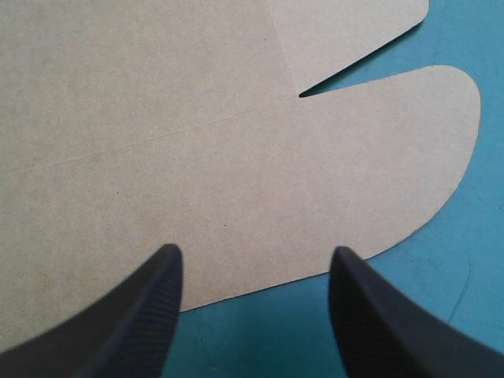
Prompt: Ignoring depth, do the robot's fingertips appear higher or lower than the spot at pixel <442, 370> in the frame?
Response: higher

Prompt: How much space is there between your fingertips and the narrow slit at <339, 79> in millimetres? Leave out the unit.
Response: 155

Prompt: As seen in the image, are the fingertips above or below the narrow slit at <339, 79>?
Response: below

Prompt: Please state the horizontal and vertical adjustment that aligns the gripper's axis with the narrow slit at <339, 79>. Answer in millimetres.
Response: right 52 and up 41

